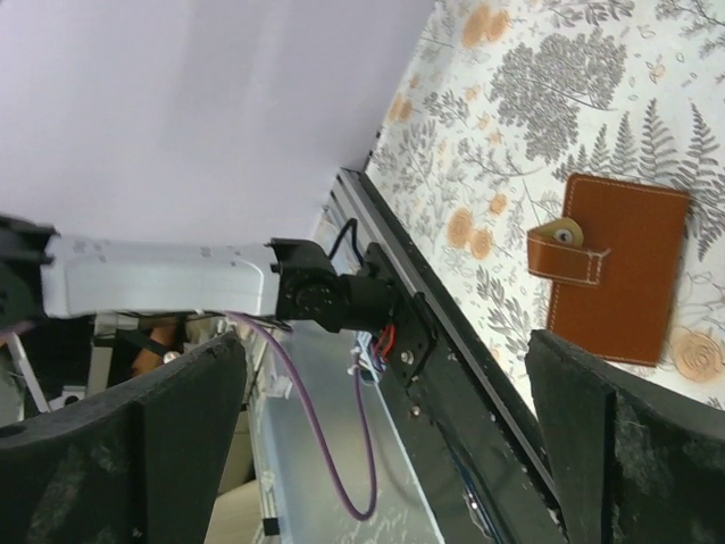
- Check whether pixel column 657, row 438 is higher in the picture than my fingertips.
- No
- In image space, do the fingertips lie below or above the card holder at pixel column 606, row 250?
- Below
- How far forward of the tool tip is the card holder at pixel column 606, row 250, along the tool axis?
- 106mm
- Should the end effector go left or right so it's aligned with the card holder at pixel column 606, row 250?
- Right
